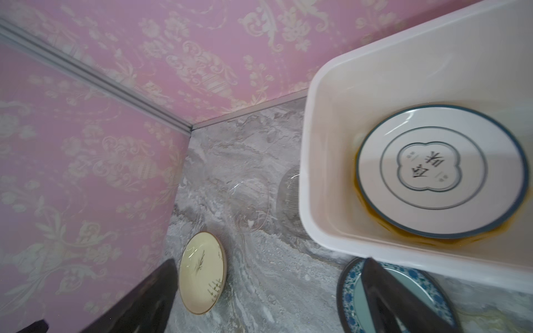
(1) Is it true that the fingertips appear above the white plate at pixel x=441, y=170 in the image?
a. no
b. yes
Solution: a.
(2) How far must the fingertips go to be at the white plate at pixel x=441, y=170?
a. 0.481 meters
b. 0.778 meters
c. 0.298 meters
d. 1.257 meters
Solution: c.
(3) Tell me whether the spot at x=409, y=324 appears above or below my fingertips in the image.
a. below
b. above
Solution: a.
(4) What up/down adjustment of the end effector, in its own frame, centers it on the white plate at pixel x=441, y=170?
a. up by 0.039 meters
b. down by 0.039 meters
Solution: b.
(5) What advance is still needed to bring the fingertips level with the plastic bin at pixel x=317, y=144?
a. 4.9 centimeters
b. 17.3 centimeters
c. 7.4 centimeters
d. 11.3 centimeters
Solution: b.
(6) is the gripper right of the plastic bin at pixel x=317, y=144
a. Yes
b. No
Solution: b.
